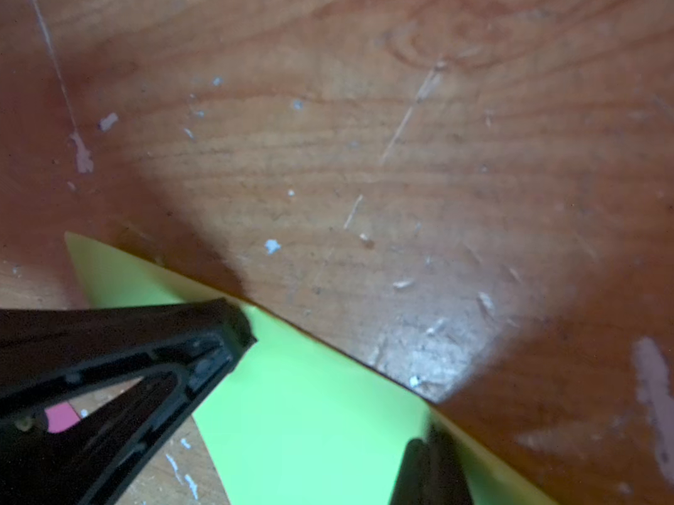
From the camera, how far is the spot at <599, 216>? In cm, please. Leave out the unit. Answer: 6.3
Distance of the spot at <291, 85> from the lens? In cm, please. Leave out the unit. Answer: 9.7
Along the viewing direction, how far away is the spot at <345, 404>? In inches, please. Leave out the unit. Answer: 4.4
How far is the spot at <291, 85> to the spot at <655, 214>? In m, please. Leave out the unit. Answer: 0.077
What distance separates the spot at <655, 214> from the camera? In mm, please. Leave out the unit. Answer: 58
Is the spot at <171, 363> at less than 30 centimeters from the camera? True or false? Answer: True
